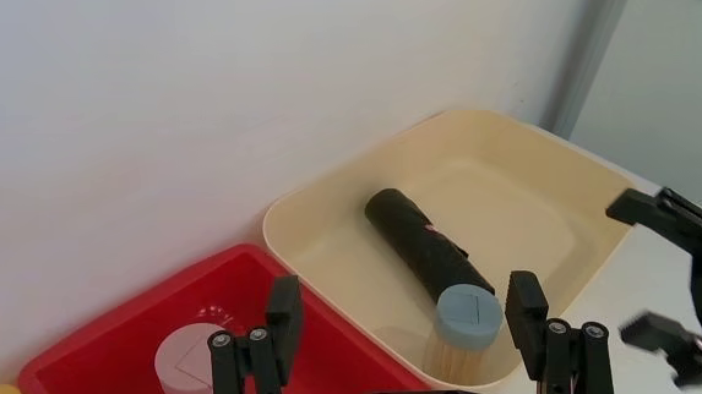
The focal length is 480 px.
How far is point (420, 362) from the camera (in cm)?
44.0
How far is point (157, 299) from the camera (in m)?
0.350
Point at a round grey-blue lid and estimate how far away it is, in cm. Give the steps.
Position in the image: (469, 315)
Endpoints: (469, 285), (469, 349)
Size in the image = 349 - 285 = 64 px
Physical size ~ 5.2 cm
Distance from the camera = focal length * physical size / size in the image = 480 * 5.2 / 64 = 39.0 cm
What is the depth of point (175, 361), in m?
0.298
